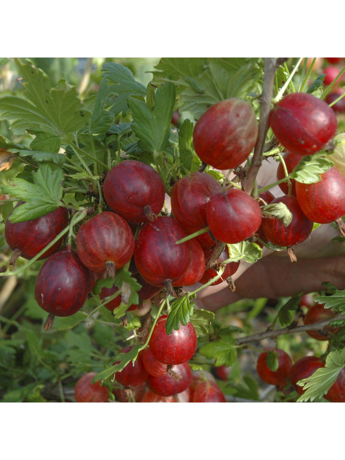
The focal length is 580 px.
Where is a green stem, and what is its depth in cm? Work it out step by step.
Location: (287, 82)
Edge pixels: (275, 101), (302, 57)
Apparent size = sqrt((302 - 275)^2 + (101 - 57)^2) = 52 px
Actual size: about 1.7 cm
Distance = focal length * actual size / apparent size = 580 * 1.7 / 52 = 19.0 cm
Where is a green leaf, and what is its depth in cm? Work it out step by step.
Location: (220, 83)
Edge pixels: (180, 108), (256, 65)
Apparent size = sqrt((256 - 180)^2 + (108 - 65)^2) = 87 px
Actual size: about 3.0 cm
Distance = focal length * actual size / apparent size = 580 * 3.0 / 87 = 20.0 cm
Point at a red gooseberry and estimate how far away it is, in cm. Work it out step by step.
Location: (61, 285)
Edge pixels: (50, 327), (70, 246)
Apparent size = sqrt((70 - 50)^2 + (327 - 246)^2) = 83 px
Actual size: about 3.0 cm
Distance = focal length * actual size / apparent size = 580 * 3.0 / 83 = 21.0 cm
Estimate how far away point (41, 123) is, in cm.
21.3
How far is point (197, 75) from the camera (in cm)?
20.0
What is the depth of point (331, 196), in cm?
20.9
